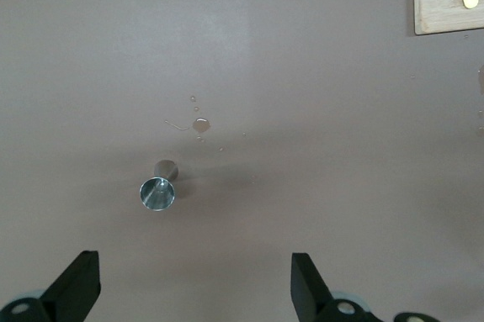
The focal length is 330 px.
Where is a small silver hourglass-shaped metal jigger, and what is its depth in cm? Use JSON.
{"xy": [157, 193], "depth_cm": 46.0}
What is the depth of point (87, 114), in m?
0.535
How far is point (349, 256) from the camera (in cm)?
61.3
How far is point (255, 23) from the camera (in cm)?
52.6
